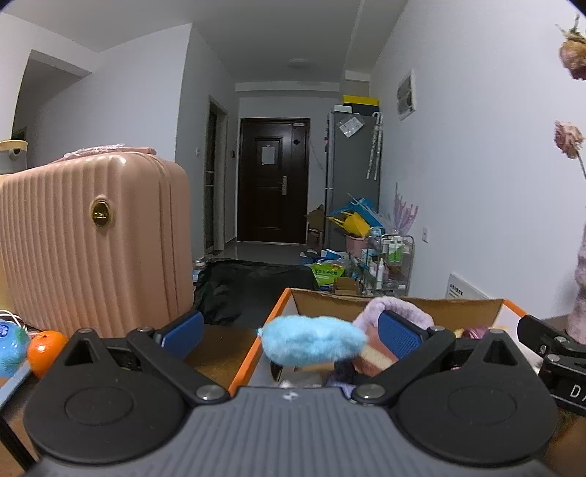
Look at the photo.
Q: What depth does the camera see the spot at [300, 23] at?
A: That's 2.15 m.
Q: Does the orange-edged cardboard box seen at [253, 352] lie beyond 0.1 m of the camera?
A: yes
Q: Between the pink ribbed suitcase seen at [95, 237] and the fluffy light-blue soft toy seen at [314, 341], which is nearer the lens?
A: The fluffy light-blue soft toy sits closer.
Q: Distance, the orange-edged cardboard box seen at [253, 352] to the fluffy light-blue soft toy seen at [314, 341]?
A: Just about 0.05 m.
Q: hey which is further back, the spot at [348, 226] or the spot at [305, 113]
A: I think the spot at [305, 113].
